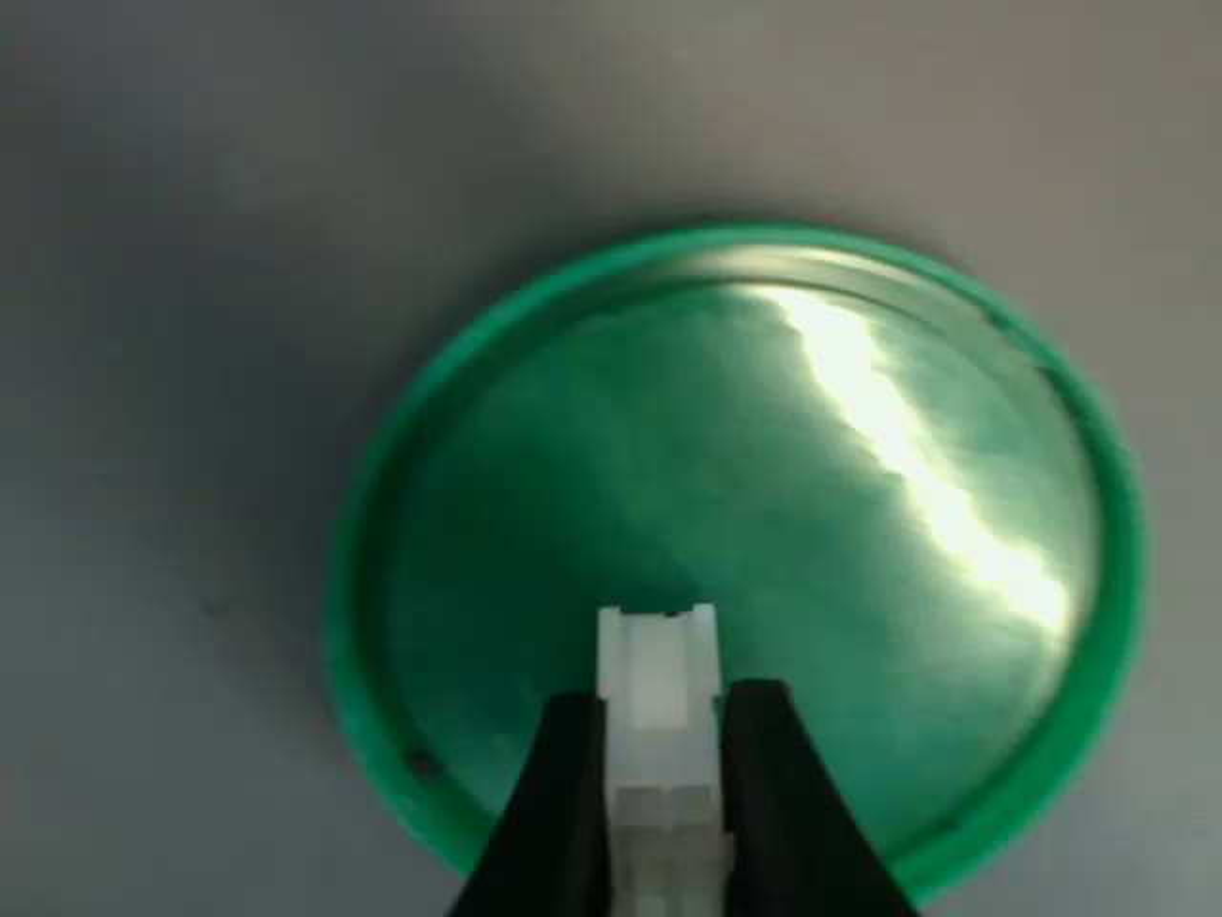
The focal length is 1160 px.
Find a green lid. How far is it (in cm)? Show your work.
Location: (480, 476)
Edge pixels: (338, 534), (1141, 581)
Apparent size = sqrt((1141 - 338)^2 + (581 - 534)^2) = 804 px
True size ≈ 8.8 cm
Distance = focal length * true size / apparent size = 1160 * 8.8 / 804 = 12.7 cm
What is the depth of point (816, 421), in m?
0.12
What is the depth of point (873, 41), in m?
0.11
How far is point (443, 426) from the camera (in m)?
0.12
